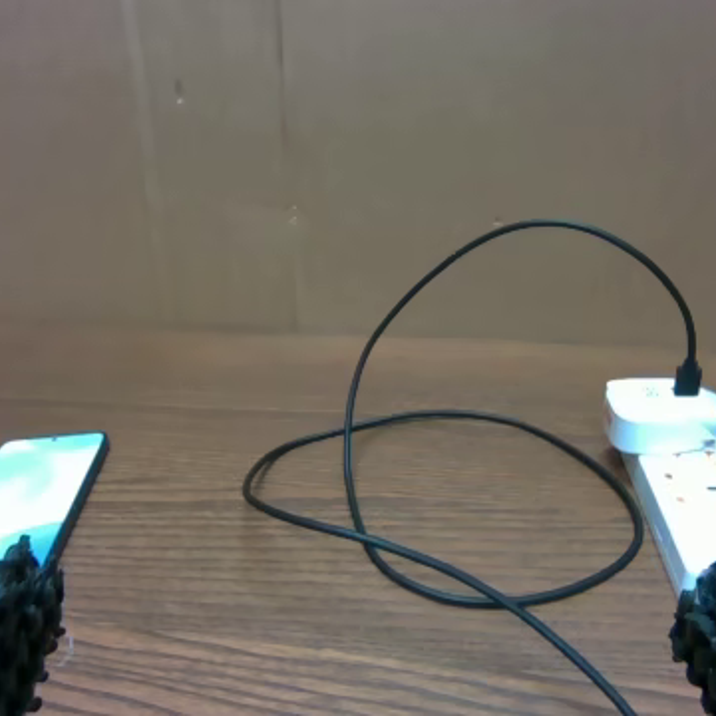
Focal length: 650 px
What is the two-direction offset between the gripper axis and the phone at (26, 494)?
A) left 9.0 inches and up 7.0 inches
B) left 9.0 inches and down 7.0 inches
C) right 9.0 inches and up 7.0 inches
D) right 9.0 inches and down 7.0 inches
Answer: B) left 9.0 inches and down 7.0 inches
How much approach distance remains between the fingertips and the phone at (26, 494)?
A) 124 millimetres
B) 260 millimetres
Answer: B) 260 millimetres
